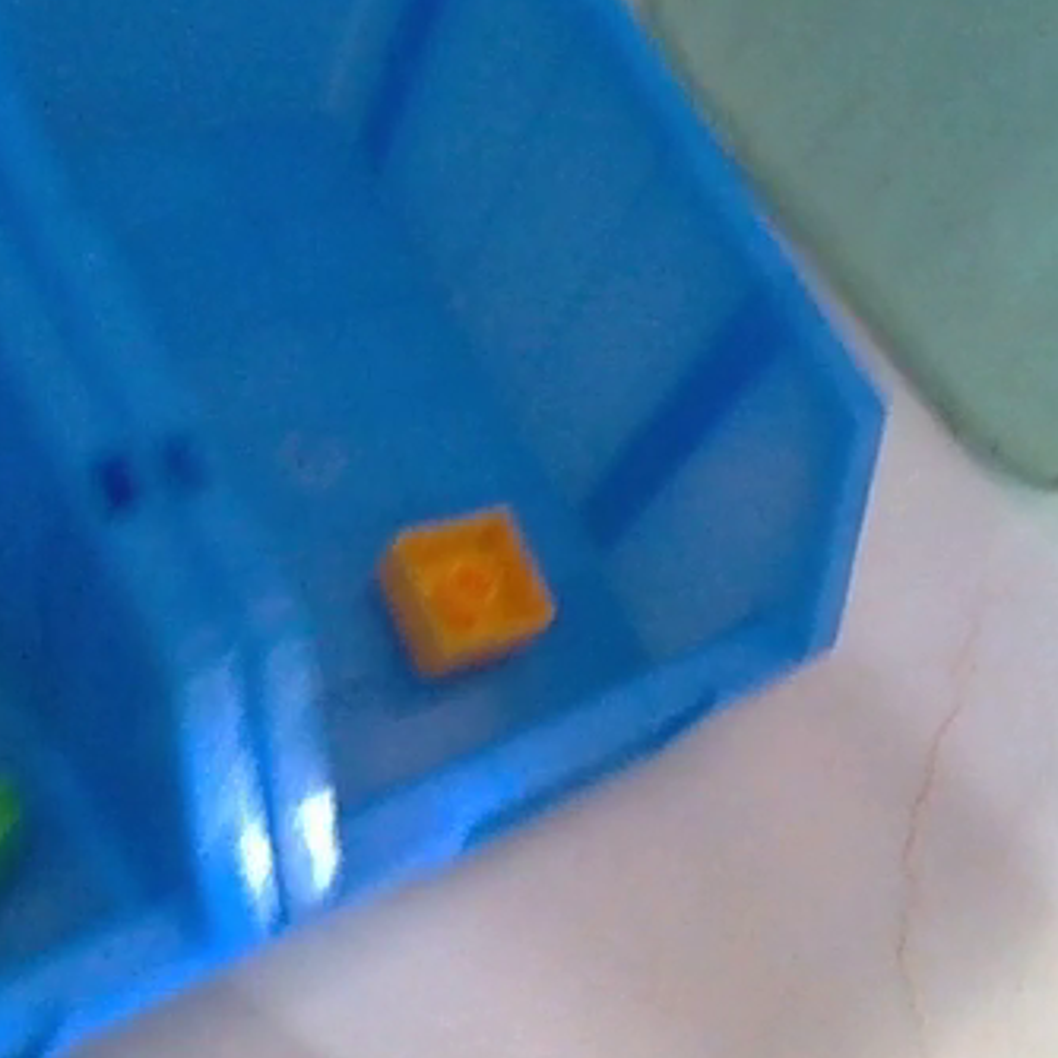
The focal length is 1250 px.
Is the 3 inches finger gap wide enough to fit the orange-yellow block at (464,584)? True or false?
True

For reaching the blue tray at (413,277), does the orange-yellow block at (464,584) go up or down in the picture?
Up

